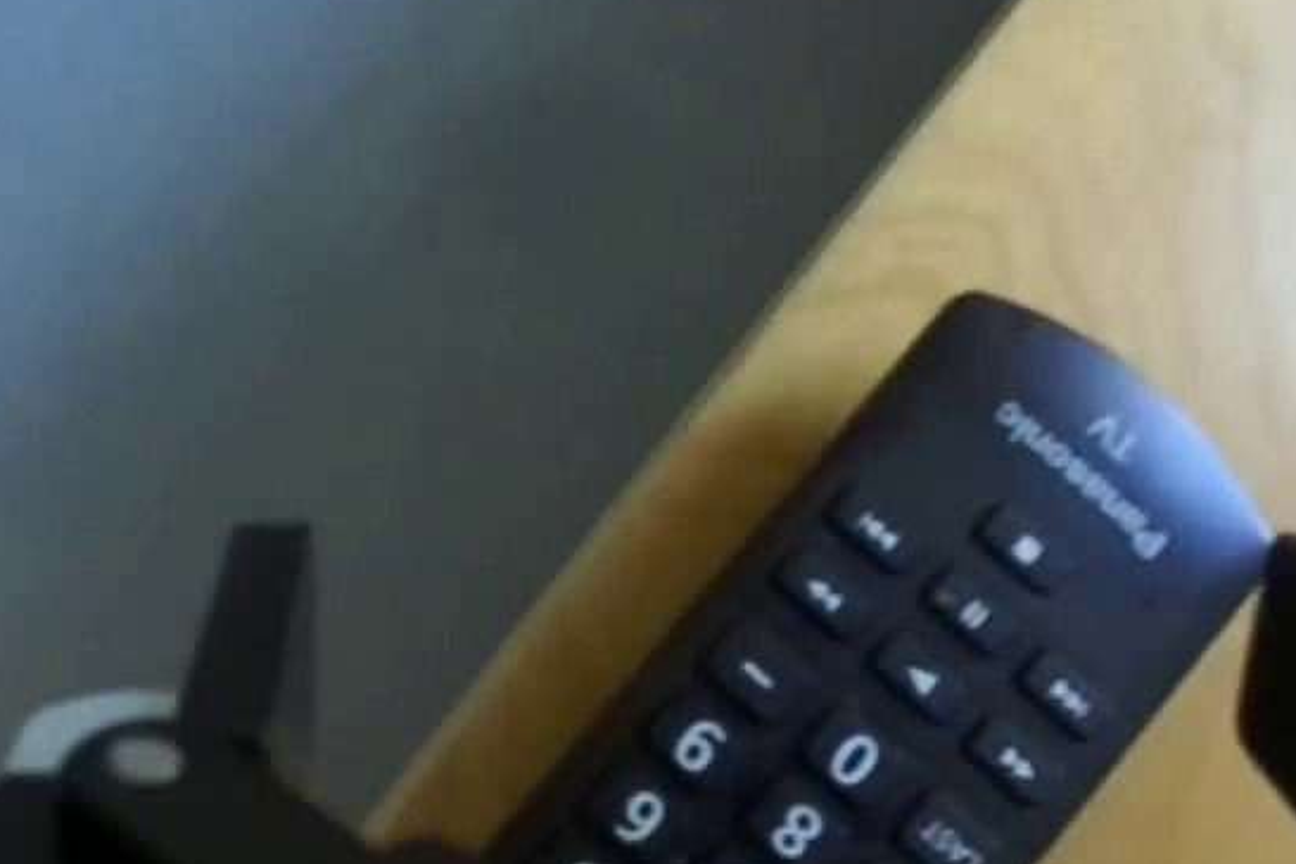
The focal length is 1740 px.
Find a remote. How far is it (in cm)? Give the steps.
Location: (805, 803)
Edges: (739, 555), (1062, 827)
Apparent span = √((1062 − 739)² + (827 − 555)²) = 422 px
Actual span ≈ 4.8 cm
Depth = focal length × actual span ÷ apparent span = 1740 × 4.8 ÷ 422 = 19.8 cm
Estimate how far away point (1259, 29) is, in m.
0.24
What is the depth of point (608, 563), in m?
0.23
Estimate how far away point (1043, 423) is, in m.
0.21
